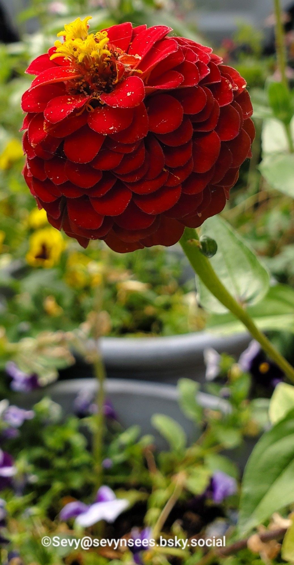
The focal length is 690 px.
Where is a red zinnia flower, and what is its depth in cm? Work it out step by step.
Position in the image: (133, 134)
Opposite edges: (23, 139), (254, 129)
Size in pixels = sqrt((254 - 23)**2 + (139 - 129)**2) = 231 px
Actual size ~ 7.8 cm
Depth = focal length * actual size / size in pixels = 690 * 7.8 / 231 = 23.3 cm
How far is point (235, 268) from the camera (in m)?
0.321
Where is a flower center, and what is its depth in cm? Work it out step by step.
Position in the image: (93, 58)
Opposite edges: (59, 31), (118, 81)
Size in pixels = sqrt((118 - 59)**2 + (81 - 31)**2) = 77 px
Actual size ~ 2.6 cm
Depth = focal length * actual size / size in pixels = 690 * 2.6 / 77 = 23.3 cm
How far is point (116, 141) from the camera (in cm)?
22.8
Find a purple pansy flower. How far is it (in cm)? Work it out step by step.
Position in the image: (95, 509)
Opposite edges: (59, 517), (128, 501)
Size in pixels = sqrt((128 - 59)**2 + (517 - 501)**2) = 71 px
Actual size ~ 3.8 cm
Depth = focal length * actual size / size in pixels = 690 * 3.8 / 71 = 36.9 cm
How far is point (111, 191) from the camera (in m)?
0.234
